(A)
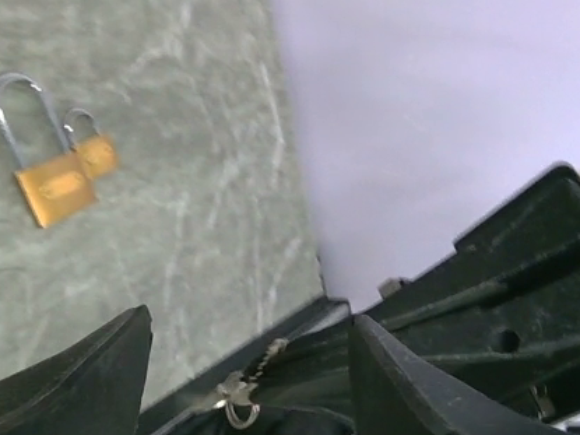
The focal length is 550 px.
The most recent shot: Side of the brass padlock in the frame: left.
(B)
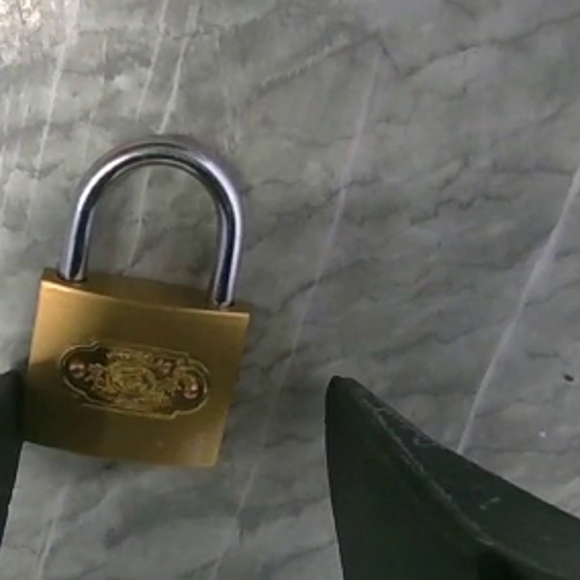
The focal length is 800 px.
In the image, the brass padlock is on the left.
